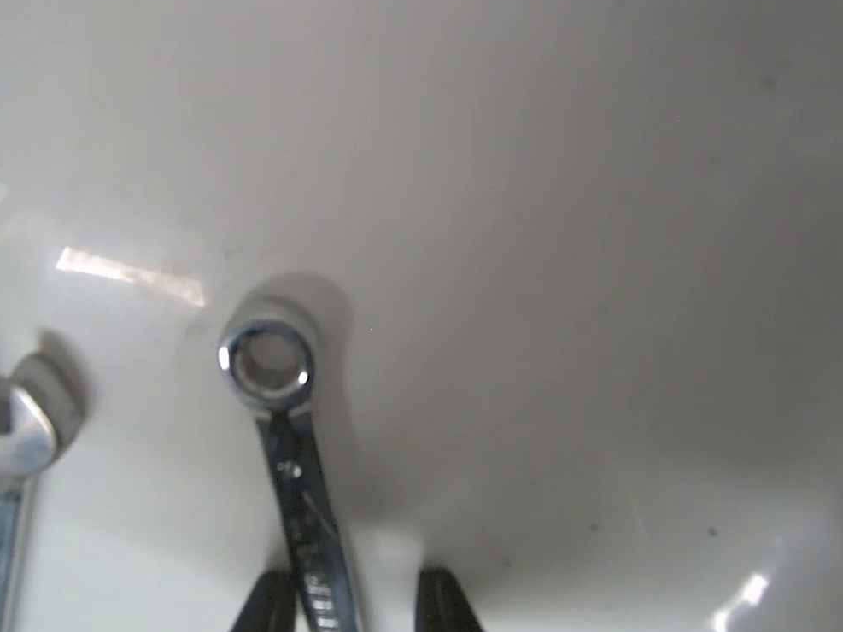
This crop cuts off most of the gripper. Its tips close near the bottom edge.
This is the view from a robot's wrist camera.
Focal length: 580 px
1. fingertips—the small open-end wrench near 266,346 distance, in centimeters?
Around 5.0 centimeters to the small open-end wrench near 266,346.
